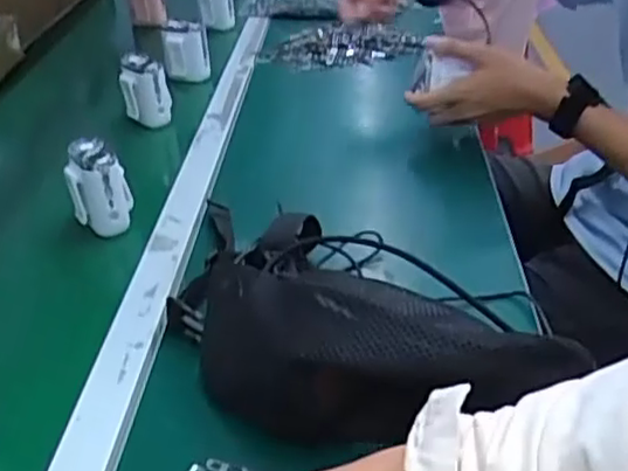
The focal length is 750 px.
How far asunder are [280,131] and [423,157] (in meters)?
0.450

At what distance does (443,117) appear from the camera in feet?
2.811

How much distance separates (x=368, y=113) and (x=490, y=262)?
472 millimetres

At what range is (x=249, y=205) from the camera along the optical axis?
1443 mm

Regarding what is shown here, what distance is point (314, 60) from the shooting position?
1.158 m

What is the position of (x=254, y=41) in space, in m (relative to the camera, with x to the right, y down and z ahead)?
(-0.102, -0.327, 1.271)

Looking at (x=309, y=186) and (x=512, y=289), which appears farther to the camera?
(x=309, y=186)

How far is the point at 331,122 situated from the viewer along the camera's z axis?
129.2cm

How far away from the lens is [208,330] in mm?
538

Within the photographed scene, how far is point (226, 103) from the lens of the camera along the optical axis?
99.8 centimetres

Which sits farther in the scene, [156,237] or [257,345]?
[156,237]

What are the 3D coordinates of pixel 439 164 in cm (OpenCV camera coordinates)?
(15.0, -8.6, 92.7)

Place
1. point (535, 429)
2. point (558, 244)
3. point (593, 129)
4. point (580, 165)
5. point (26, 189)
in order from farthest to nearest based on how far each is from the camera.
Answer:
point (26, 189) > point (580, 165) > point (558, 244) > point (593, 129) > point (535, 429)

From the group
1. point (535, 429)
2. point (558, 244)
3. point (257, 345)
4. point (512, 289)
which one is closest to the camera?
point (535, 429)

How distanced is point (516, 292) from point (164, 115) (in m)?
0.556

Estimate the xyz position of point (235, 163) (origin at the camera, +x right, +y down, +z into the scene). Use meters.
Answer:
(-0.144, -0.132, 1.364)

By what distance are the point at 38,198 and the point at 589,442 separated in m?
1.124

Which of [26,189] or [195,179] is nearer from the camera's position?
[195,179]

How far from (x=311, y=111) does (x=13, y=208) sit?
51.1cm

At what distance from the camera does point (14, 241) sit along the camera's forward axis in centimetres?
118.3

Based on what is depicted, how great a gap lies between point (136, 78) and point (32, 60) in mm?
427

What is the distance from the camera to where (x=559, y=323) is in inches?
34.65

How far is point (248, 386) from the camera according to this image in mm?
520
